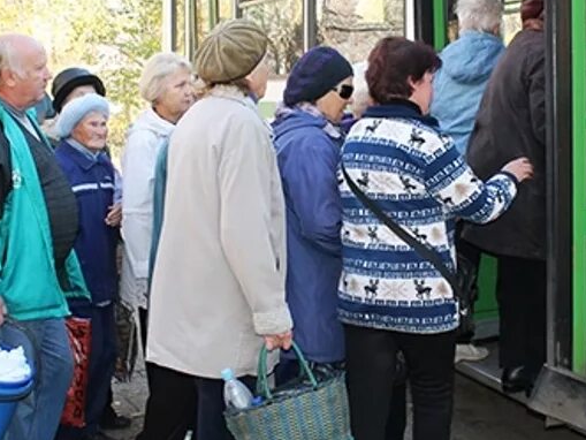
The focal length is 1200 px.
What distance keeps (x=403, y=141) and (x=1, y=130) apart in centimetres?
155

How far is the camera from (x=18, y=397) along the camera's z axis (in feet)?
14.3

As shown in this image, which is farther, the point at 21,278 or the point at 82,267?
the point at 82,267

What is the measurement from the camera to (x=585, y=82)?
4.49m

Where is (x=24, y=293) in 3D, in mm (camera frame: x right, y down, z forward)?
(-1044, 284, 4625)

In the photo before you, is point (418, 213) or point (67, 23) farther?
point (67, 23)

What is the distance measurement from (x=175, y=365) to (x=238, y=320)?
30cm

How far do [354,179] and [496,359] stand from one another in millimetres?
1896

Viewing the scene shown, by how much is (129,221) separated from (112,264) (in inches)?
15.9

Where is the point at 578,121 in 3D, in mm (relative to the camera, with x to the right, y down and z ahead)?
(1046, -359, 4528)

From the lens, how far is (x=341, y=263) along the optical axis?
4.63 m

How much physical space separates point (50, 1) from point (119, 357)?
36.4 feet

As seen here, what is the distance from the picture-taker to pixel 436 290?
4322 millimetres

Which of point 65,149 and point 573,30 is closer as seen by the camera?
point 573,30

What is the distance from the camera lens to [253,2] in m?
8.32

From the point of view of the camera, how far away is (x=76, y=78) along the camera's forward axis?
6.08 meters

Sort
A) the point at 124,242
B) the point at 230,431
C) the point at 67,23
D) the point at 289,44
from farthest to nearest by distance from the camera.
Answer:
the point at 67,23 > the point at 289,44 > the point at 124,242 > the point at 230,431

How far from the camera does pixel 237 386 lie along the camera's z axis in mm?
4210

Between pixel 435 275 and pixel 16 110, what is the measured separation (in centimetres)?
177

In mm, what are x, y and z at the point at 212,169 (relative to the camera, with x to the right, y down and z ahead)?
(-278, -173, 4155)

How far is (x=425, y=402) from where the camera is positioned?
15.2 feet

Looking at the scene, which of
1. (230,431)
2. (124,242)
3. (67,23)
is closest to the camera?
(230,431)

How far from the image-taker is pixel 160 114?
571 centimetres
